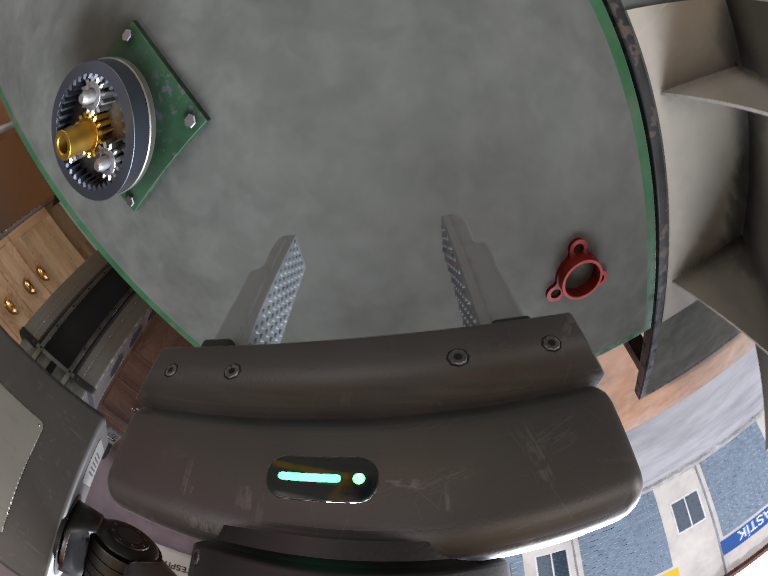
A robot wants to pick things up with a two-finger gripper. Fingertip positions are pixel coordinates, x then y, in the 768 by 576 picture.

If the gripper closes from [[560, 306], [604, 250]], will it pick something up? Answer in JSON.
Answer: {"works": true}

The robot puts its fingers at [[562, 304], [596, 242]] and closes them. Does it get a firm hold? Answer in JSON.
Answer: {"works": true}

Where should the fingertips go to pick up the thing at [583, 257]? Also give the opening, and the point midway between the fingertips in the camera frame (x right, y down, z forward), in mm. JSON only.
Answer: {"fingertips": [[562, 304], [594, 236]], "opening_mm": 90, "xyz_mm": [209, -17, 287]}

